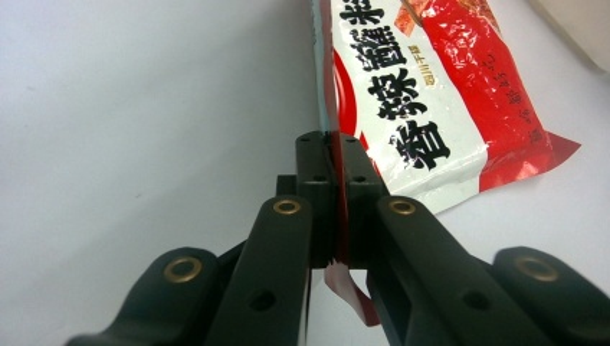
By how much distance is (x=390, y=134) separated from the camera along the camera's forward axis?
0.153 m

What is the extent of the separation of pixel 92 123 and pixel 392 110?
130mm

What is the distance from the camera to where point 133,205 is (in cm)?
11.4

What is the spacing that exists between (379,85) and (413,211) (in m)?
0.099

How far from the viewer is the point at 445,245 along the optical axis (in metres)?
0.064

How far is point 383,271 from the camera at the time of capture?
7.4cm

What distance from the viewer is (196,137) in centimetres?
12.8

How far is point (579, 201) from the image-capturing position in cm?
19.7

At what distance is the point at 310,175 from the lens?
8.9 cm

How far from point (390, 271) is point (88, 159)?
0.364ft

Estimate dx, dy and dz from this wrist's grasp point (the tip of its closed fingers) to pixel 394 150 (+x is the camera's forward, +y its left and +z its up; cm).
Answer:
(4.2, -3.9, 0.6)

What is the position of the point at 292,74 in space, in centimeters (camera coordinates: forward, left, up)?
(15.2, 0.6, 4.8)

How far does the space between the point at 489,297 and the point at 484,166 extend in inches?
4.96

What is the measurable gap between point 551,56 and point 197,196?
10.50 inches

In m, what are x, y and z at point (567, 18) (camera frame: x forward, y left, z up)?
(0.226, -0.191, 0.113)

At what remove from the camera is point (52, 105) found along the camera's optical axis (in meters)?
0.114

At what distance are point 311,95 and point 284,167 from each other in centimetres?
4.0

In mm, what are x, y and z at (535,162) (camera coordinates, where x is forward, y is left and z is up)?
(172, -128, 6)

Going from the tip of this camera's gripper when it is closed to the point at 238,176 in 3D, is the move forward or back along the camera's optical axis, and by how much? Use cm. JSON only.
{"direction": "forward", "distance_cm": 2.2}

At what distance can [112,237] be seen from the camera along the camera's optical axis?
4.31 inches

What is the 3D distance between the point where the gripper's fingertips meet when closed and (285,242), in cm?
4.7

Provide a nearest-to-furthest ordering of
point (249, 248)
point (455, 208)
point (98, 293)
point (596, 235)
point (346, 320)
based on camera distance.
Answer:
point (249, 248) → point (98, 293) → point (346, 320) → point (455, 208) → point (596, 235)

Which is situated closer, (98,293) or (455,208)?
(98,293)

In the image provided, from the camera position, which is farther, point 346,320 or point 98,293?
point 346,320

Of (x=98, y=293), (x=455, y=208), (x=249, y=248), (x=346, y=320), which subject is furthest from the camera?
(x=455, y=208)

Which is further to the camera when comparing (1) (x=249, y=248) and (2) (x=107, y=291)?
(2) (x=107, y=291)

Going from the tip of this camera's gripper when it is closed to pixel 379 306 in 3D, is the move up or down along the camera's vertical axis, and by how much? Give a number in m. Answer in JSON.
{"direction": "down", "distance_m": 0.037}
